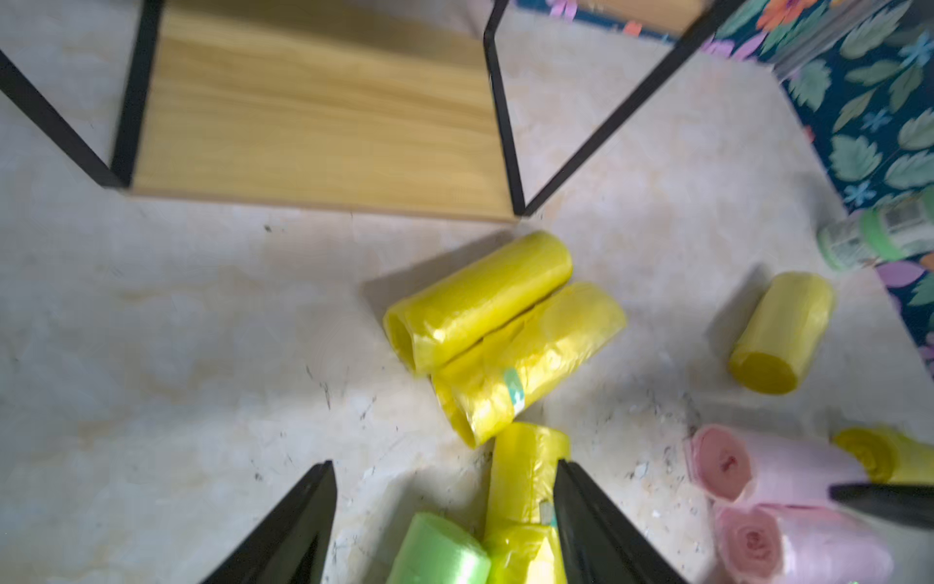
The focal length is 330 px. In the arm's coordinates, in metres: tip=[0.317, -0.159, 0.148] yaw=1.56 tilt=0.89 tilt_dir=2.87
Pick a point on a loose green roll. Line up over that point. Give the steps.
Loose green roll: pixel (439, 548)
Going straight down, the gripper lands at: (390, 453)
Offset right in the image ≈ 0.022 m
Offset up in the image ≈ -0.040 m
Image right, in the arm's axes = (cos(yaw), sin(yaw)) = (cos(1.56), sin(1.56)) = (0.011, 1.000)
Image up, in the arm's axes = (-sin(yaw), cos(yaw)) = (-1.000, 0.011)
Move = offset right × image right + offset up × image up = 0.022 × (0.011, 1.000) + (-0.040) × (-1.000, 0.011) = (0.040, 0.022) m
Goal = tip + move = (0.317, -0.159) + (0.040, 0.022) = (0.357, -0.137) m
Distance to move = √(0.040² + 0.022²) = 0.046 m
Lined up before moving (within 0.02 m)? 0.046 ≥ 0.02, so no
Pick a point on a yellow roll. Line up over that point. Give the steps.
Yellow roll: pixel (526, 476)
Going straight down, the gripper lands at: (390, 453)
Offset right in the image ≈ 0.074 m
Offset up in the image ≈ -0.010 m
Image right, in the arm's axes = (cos(yaw), sin(yaw)) = (cos(1.56), sin(1.56)) = (0.011, 1.000)
Image up, in the arm's axes = (-sin(yaw), cos(yaw)) = (-1.000, 0.011)
Move = offset right × image right + offset up × image up = 0.074 × (0.011, 1.000) + (-0.010) × (-1.000, 0.011) = (0.011, 0.074) m
Goal = tip + move = (0.317, -0.159) + (0.011, 0.074) = (0.328, -0.085) m
Distance to move = √(0.011² + 0.074²) = 0.075 m
Lined up before moving (within 0.02 m)? 0.075 ≥ 0.02, so no
